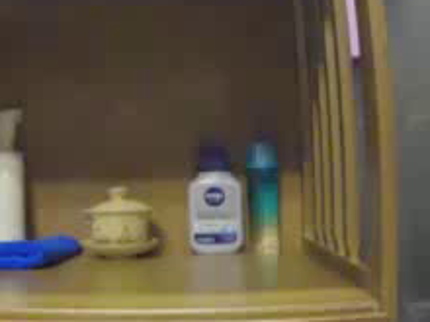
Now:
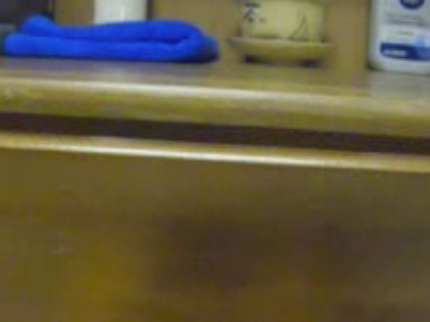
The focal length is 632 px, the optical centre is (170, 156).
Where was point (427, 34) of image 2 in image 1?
[229, 223]
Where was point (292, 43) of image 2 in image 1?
[120, 246]
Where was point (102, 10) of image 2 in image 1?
out of view
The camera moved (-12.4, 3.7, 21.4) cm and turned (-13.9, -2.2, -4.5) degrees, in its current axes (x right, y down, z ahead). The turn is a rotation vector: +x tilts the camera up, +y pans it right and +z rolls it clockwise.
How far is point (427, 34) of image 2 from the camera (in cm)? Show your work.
Match in image 1: (229, 223)
Lens distortion: too large to triangulate
Depth by eye ≈ 49.8 cm
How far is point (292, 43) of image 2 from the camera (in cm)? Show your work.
Match in image 1: (120, 246)
Lens distortion: too large to triangulate
Depth by eye ≈ 47.0 cm
